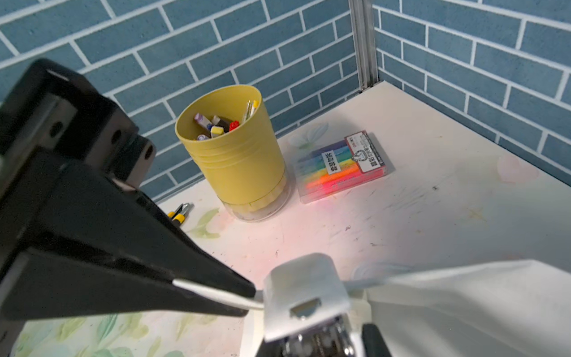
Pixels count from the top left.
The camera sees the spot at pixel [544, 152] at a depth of 389 millimeters.
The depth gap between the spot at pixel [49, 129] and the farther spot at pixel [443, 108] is 416 millimeters.
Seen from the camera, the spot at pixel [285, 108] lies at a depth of 655 millimeters.
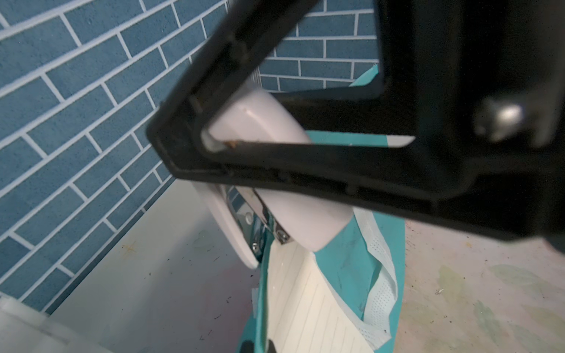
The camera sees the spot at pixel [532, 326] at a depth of 285 millimeters.
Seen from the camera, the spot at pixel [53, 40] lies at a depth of 309 millimeters.
